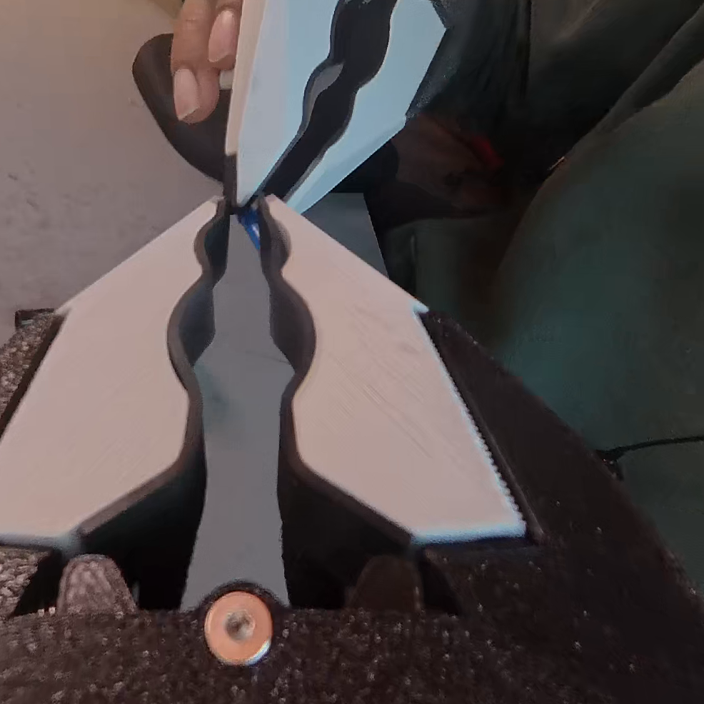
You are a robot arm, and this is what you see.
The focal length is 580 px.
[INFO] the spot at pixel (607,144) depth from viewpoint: 280 mm
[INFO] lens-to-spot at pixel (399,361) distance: 91 mm
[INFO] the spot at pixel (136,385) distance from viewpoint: 80 mm
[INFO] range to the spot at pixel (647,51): 324 mm
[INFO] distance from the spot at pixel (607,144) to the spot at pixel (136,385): 268 mm
